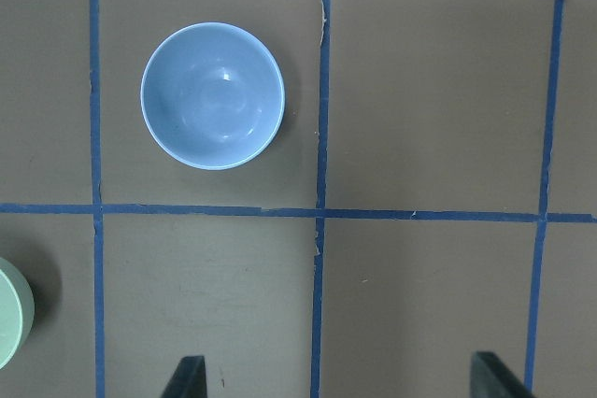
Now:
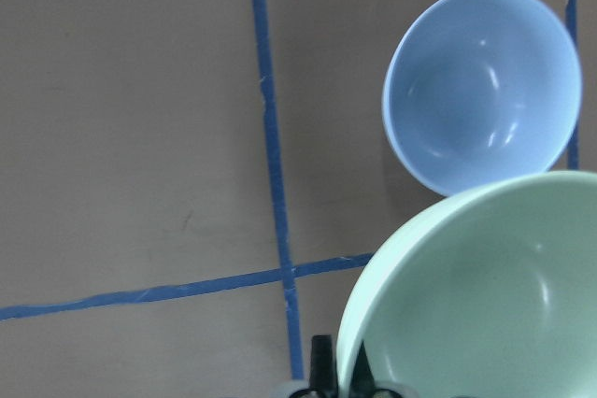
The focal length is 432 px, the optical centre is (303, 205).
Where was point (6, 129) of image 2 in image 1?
out of view
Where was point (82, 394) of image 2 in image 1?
out of view
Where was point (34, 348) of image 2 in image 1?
out of view
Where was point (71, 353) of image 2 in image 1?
out of view
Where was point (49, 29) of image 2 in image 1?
out of view
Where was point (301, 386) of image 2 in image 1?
on the gripper
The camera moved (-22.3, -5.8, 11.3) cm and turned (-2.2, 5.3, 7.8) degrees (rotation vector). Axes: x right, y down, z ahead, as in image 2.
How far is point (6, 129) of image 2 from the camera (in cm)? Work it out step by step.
Match in image 1: out of view, so can't triangulate
Depth by eye ≈ 29.9 cm
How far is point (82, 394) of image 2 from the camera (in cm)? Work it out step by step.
Match in image 1: out of view, so can't triangulate
Depth by eye ≈ 32.6 cm
